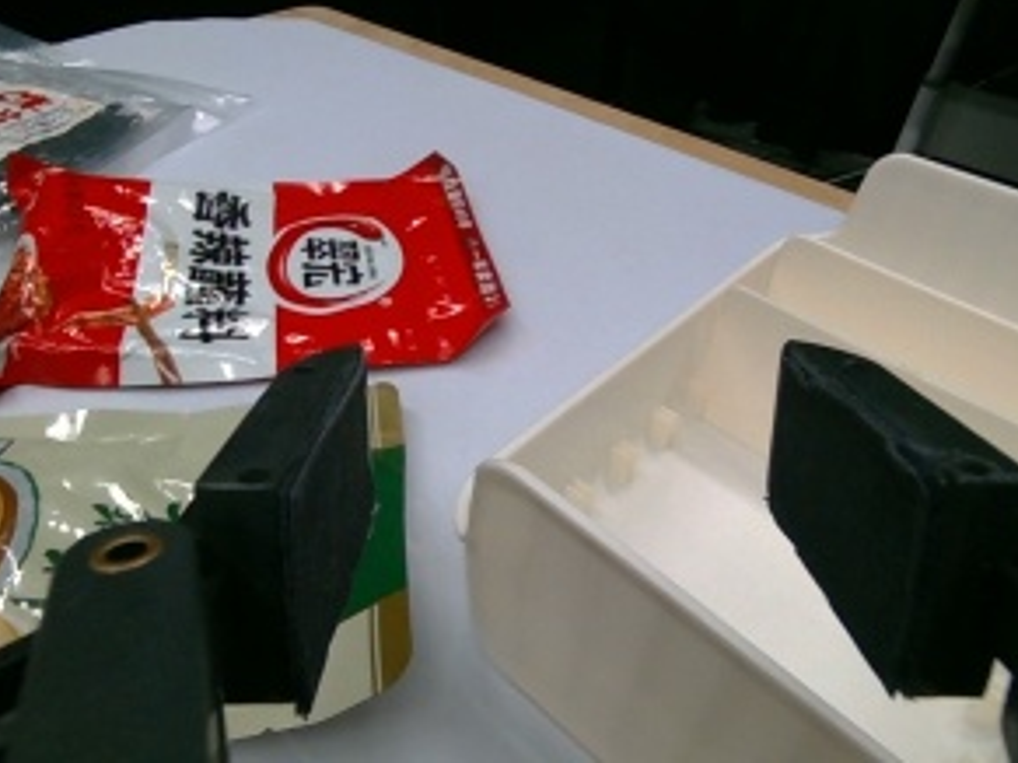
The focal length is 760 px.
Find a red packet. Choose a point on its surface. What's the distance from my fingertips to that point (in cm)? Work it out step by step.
Where the fingertips would meet: pixel (566, 387), depth: about 11.2 cm
Red packet: pixel (180, 281), depth: about 33.6 cm
Ahead = object depth - fingertip depth = 33.6 - 11.2 = 22.4 cm
Right of the fingertips: about -15.3 cm
Down from the fingertips: about -3.4 cm
Distance = sqrt(ahead^2 + right^2 + down^2) = sqrt(22.4^2 + (-15.3)^2 + (-3.4)^2) = 27.3 cm
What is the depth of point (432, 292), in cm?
34.2
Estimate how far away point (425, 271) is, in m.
0.35
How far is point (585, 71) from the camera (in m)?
1.69
